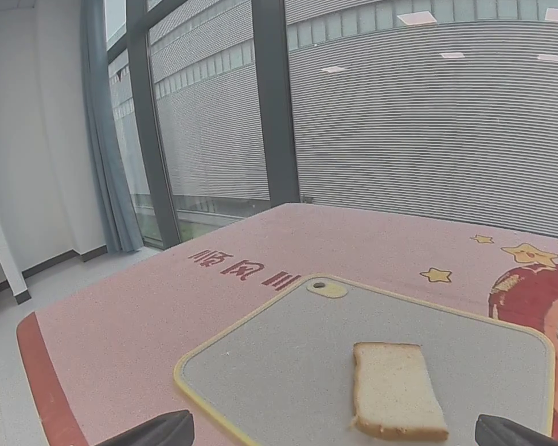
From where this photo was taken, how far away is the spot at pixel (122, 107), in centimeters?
281.9 centimeters
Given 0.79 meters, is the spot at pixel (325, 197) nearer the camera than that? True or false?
false
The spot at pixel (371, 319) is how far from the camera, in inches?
9.9 inches
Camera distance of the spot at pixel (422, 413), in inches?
5.4 inches
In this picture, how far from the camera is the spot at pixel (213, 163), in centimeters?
211.0 centimeters
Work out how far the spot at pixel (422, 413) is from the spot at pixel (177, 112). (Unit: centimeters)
246.8 centimeters
